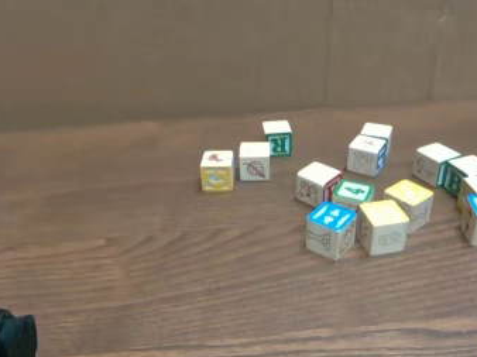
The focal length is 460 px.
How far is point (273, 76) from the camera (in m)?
0.616
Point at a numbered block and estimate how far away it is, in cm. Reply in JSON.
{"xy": [381, 216], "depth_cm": 35.9}
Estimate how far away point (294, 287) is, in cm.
33.9
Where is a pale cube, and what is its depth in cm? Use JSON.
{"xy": [319, 178], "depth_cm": 41.5}
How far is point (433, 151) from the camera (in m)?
0.451
